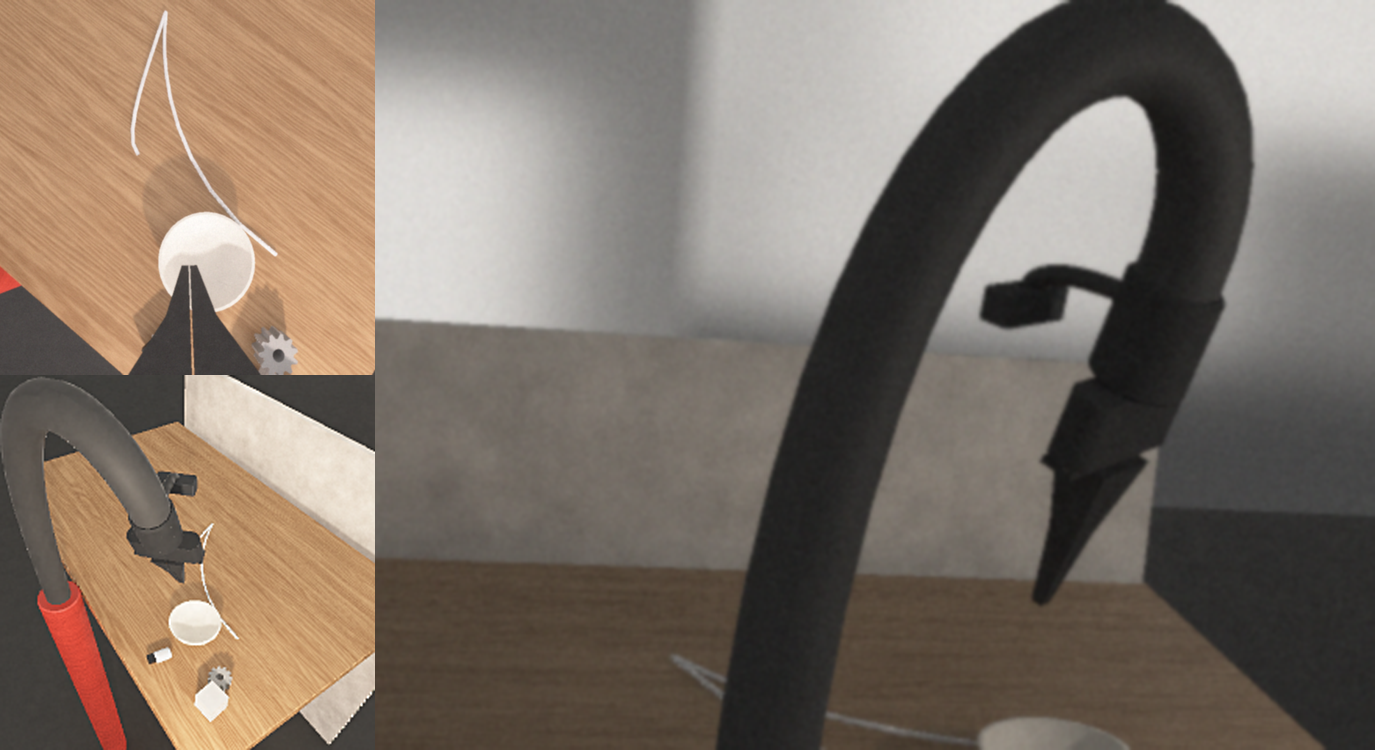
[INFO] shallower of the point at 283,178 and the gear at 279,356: the gear at 279,356
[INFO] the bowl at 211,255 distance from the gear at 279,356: 127 millimeters
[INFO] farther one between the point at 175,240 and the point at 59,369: the point at 59,369
